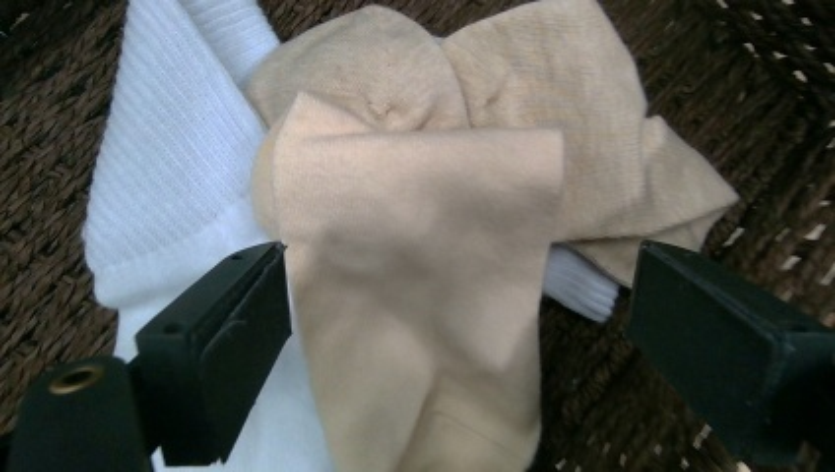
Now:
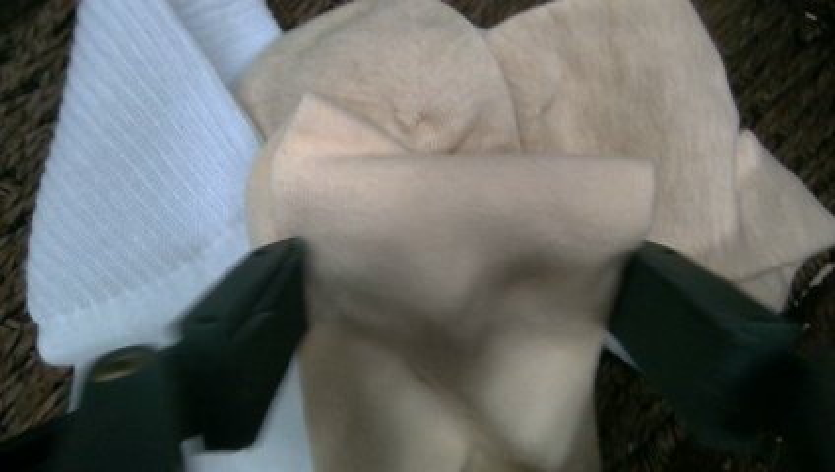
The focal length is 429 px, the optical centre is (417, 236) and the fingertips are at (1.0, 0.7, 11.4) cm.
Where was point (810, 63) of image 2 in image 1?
[722, 61]
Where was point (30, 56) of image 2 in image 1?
[78, 65]
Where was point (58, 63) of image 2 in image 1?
[99, 71]
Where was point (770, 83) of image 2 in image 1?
[688, 78]
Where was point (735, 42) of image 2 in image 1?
[659, 44]
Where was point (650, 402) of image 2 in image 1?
[590, 343]
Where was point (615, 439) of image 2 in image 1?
[560, 374]
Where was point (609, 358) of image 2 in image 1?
[553, 306]
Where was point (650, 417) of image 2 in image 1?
[590, 356]
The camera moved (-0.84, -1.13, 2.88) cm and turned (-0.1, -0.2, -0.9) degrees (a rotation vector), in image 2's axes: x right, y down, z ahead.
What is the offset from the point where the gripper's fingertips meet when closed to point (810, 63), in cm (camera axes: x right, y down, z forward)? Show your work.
Match in image 1: (722, 61)
Lens distortion: small
With the camera's turn undone = (722, 61) rotated by (0.1, 0.2, 0.9) degrees = (727, 65)
Shift in x = 727 - 810 = -83 px
Pixels from centre = 727 - 417 = 310 px
Depth = (focal length * move right - pixels from centre * move ahead) / shift = (429 * (-0.84) - 310 * 2.88) / (-83) = (-360.36 - 892.8) / (-83) = -1253.16 / (-83) = 15.1 cm
Right of the camera = (x - centre x) * depth / focal length = (810 - 417) * 15.1 / 429 = 13.8 cm
Down from the camera = (y - centre y) * depth / focal length = (63 - 236) * 15.1 / 429 = -6.1 cm
From the fingertips = (right, down, depth) - fingertips = (13.8, -6.1, 15.1) - (1.0, 0.7, 11.4) = (12.8, -6.8, 3.7) cm
If I closed now, would that point be between the fingertips? no
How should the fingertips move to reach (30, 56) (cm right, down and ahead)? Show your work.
Match in image 1: (78, 65)
Lens distortion: small
With the camera's turn undone = (78, 65) rotated by (0.1, 0.2, 0.9) degrees = (83, 59)
Shift in x = 83 - 30 = 53 px
Pixels from centre = 83 - 417 = -334 px
Depth = (focal length * move right - pixels from centre * move ahead) / shift = (429 * (-0.84) - (-334) * 2.88) / 53 = (-360.36 - (-961.92)) / 53 = 601.56 / 53 = 11.4 cm
Right of the camera = (x - centre x) * depth / focal length = (30 - 417) * 11.4 / 429 = -10.3 cm
Down from the camera = (y - centre y) * depth / focal length = (56 - 236) * 11.4 / 429 = -4.8 cm
From the fingertips = (right, down, depth) - fingertips = (-10.3, -4.8, 11.4) - (1.0, 0.7, 11.4) = (-11.3, -5.5, 0.0) cm
If I closed now, would that point be between the fingertips? no
